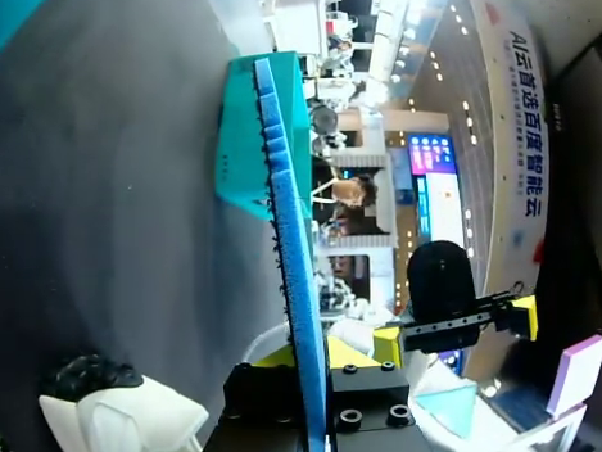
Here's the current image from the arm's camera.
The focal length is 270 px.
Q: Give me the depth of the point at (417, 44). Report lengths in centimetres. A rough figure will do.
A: 548
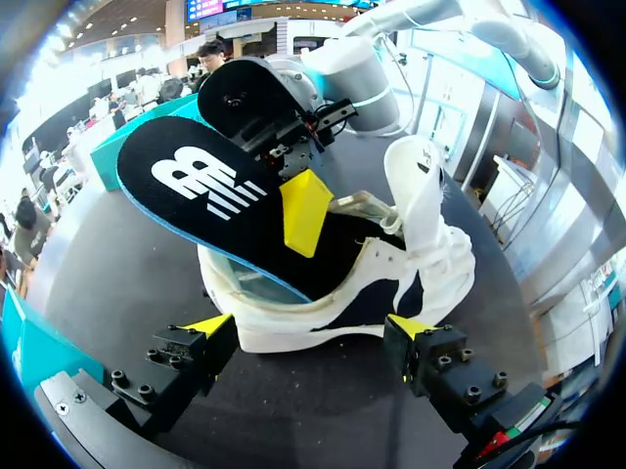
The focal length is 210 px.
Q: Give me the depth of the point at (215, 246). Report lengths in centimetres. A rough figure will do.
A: 7
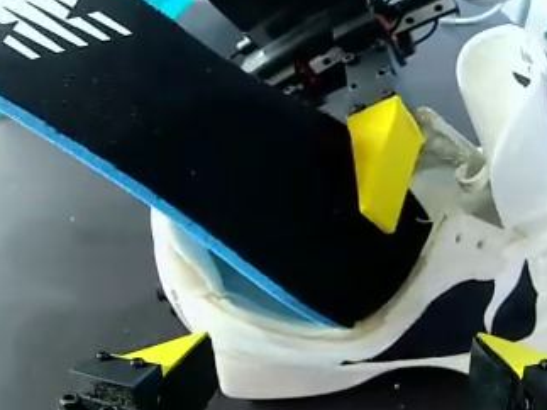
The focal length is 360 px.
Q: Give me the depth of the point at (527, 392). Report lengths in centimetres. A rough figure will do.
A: 6
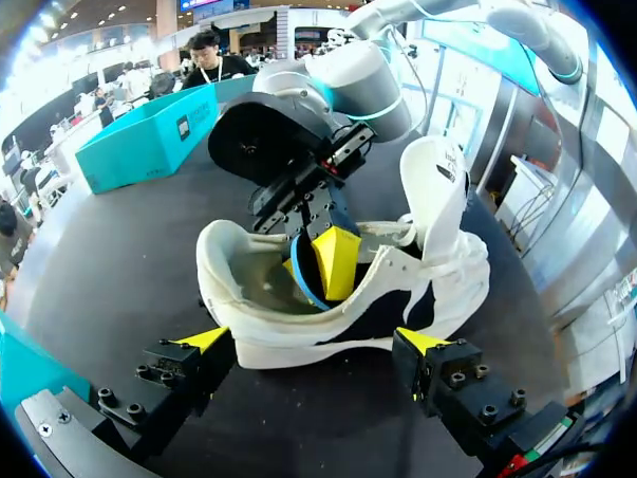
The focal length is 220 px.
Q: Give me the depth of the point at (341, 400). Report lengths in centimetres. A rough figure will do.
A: 16
